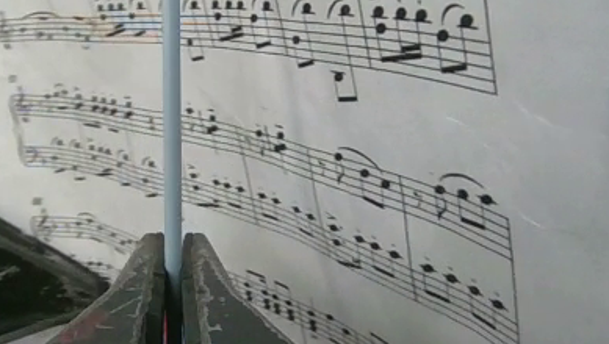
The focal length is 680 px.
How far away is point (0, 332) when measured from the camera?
0.752 feet

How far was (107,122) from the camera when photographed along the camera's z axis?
18.2 centimetres

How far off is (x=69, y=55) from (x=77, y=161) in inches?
1.34

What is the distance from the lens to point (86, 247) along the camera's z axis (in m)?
0.212

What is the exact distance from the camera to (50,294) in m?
0.219

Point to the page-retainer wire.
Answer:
(171, 57)

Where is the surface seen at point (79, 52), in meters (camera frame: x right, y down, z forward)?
(-0.062, -0.033, 0.178)

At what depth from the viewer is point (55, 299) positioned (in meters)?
0.219

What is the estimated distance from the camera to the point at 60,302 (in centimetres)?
21.9

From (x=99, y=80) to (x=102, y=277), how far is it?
7.2cm

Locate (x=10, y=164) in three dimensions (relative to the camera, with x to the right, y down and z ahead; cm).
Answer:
(-9.9, -0.2, 21.7)

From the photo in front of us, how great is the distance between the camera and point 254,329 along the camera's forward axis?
0.093 m

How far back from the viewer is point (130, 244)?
20.1cm
